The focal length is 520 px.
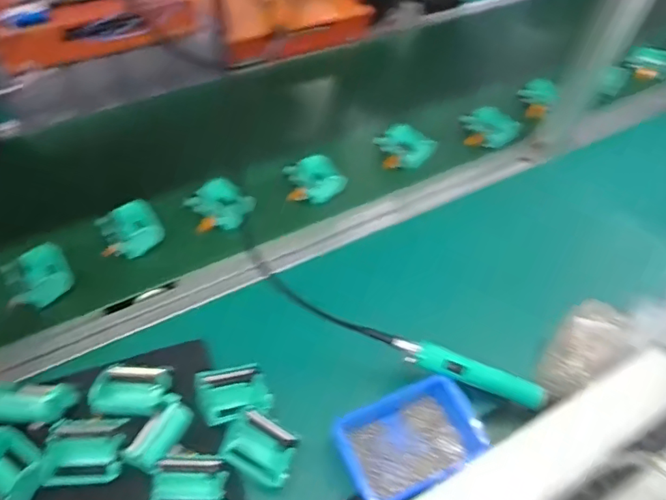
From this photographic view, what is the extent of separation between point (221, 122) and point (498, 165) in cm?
55.0

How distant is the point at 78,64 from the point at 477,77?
89.1 centimetres

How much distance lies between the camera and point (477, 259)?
815 millimetres

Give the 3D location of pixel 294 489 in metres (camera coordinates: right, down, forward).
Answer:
(-0.043, 0.266, 0.579)

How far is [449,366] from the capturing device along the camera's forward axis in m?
0.60

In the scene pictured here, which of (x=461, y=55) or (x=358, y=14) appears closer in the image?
(x=358, y=14)

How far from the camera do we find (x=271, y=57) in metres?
1.07

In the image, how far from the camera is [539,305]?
0.78 m

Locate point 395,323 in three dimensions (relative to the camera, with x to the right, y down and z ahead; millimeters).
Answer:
(100, 117, 838)

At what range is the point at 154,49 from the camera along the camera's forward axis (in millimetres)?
946

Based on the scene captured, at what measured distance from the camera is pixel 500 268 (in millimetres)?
805

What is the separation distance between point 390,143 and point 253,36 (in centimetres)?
37.5

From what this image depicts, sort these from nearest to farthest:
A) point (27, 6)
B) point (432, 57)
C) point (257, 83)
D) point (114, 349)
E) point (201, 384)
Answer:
point (201, 384) < point (114, 349) < point (27, 6) < point (257, 83) < point (432, 57)

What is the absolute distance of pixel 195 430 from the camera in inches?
23.68

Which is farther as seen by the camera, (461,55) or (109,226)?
(461,55)

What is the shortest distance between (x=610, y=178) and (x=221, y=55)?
736mm

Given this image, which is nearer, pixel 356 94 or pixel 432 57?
pixel 356 94

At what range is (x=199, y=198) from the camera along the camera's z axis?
781 mm

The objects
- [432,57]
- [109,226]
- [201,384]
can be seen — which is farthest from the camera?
[432,57]

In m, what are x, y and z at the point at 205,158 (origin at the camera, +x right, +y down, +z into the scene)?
(-0.261, -0.188, 1.069)

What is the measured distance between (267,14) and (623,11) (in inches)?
24.68

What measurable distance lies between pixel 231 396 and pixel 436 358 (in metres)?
0.24

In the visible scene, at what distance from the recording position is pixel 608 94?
41.50 inches
